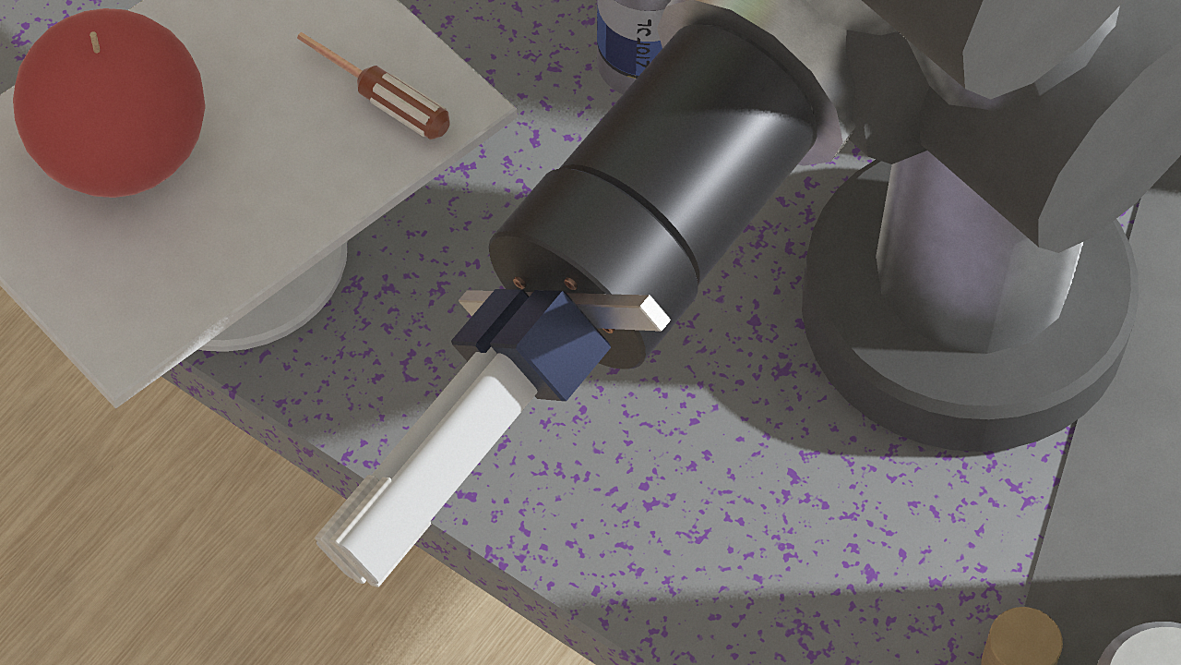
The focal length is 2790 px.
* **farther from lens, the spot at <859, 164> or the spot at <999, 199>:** the spot at <859, 164>
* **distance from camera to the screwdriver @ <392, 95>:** 1.13 metres
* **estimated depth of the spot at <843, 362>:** 1.15 metres
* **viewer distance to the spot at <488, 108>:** 1.15 metres
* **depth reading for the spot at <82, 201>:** 1.12 metres
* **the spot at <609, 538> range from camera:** 1.14 metres
